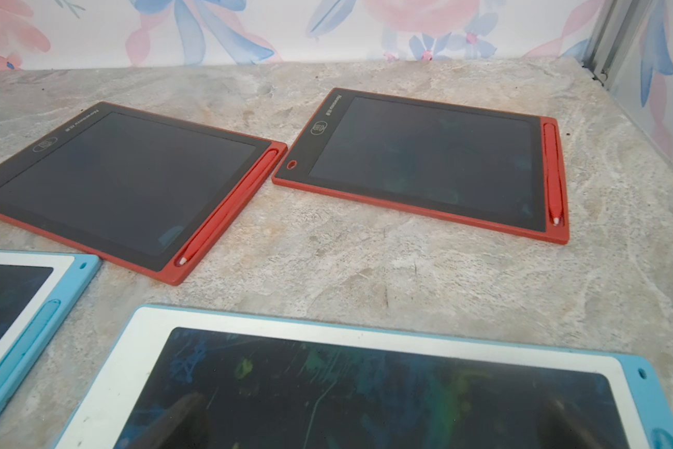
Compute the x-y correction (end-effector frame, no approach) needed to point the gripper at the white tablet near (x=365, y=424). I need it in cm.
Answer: left 0.8 centimetres, down 7.5 centimetres
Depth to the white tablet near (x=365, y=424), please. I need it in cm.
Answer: 17.1 centimetres
